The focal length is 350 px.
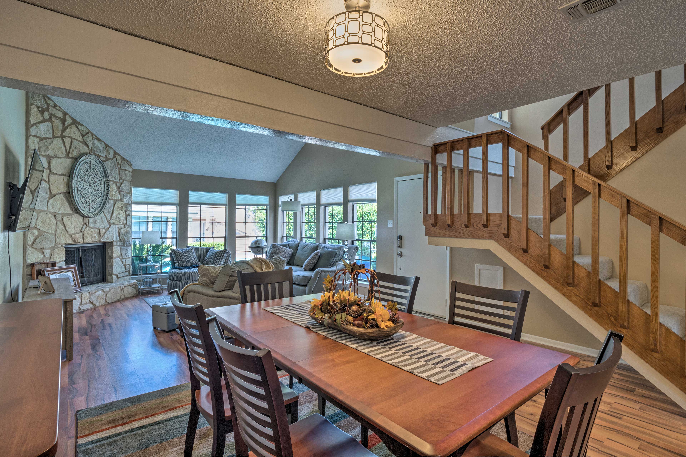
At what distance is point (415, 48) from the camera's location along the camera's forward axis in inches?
86.9

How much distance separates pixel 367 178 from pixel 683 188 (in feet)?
13.6

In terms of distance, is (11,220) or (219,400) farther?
(11,220)

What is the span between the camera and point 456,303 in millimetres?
4574

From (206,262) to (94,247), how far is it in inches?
76.0

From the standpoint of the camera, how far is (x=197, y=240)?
8102 millimetres

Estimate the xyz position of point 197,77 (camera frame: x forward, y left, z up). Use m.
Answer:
(2.35, 0.96, 1.00)

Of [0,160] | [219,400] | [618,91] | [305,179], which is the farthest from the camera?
[305,179]

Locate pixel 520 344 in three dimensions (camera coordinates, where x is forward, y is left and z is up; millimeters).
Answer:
(1693, -847, -554)

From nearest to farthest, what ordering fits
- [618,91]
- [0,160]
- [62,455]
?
[62,455] < [0,160] < [618,91]

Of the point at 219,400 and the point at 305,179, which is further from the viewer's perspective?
the point at 305,179

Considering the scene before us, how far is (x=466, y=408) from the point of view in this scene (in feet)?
3.56

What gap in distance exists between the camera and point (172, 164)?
24.2 feet

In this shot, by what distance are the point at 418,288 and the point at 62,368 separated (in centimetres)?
423

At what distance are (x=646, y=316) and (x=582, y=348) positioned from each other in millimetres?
1538

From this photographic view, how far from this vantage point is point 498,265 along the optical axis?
4293mm

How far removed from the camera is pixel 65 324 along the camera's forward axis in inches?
139

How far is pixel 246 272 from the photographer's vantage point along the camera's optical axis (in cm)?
315

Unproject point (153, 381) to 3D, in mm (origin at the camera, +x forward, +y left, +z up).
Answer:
(2973, 1588, -1282)

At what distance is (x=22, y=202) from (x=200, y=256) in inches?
177

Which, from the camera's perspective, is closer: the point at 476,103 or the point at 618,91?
the point at 476,103

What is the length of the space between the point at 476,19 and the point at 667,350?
2.33 meters

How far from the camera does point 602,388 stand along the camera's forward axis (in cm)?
98
